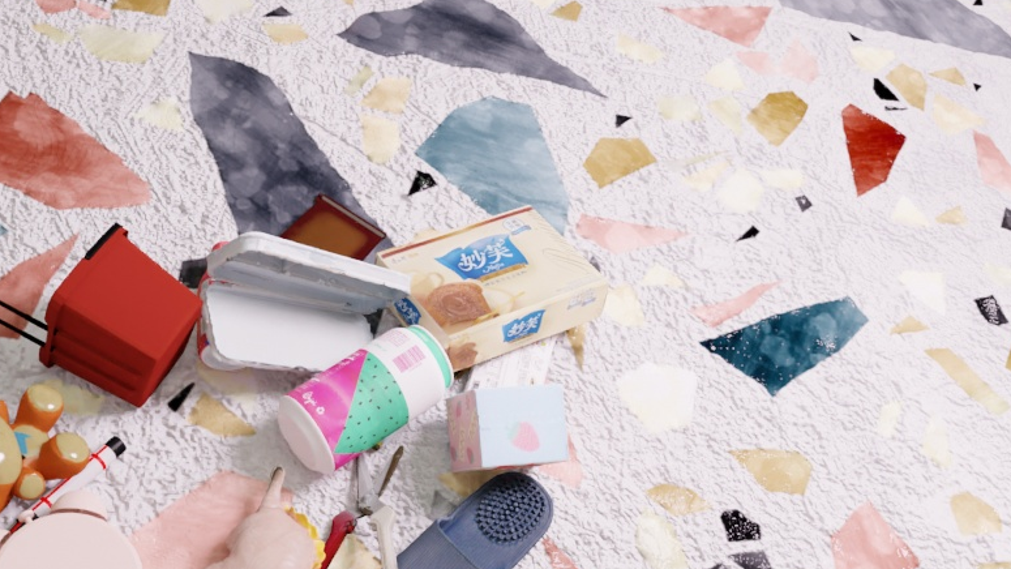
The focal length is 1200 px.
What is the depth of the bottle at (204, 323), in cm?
123.5
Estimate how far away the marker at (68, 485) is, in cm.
111.7
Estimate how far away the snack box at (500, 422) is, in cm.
118.5
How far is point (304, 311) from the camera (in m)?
1.14
